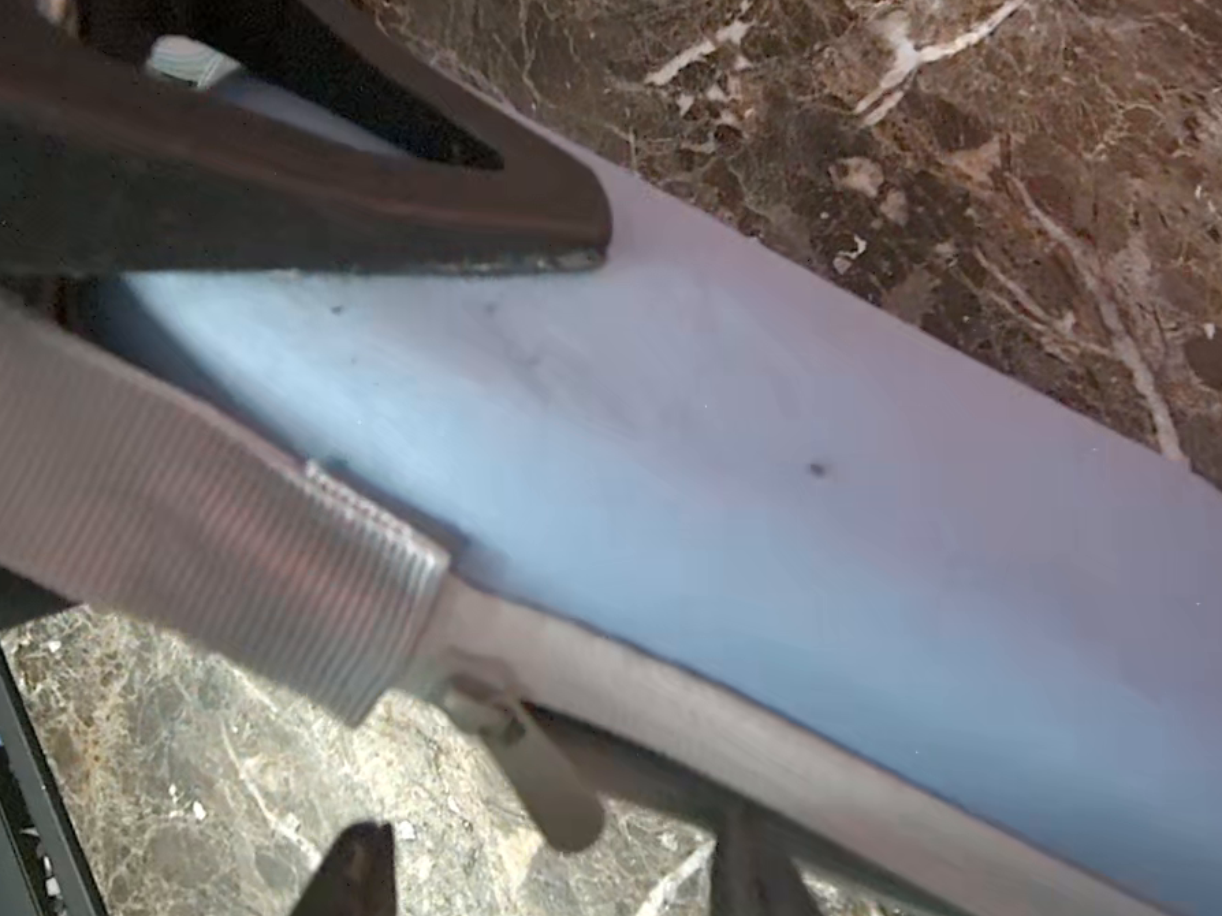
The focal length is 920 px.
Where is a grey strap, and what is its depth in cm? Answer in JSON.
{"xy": [60, 461], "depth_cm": 8.9}
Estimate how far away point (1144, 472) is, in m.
0.13
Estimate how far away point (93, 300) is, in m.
0.09
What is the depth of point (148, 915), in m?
0.30
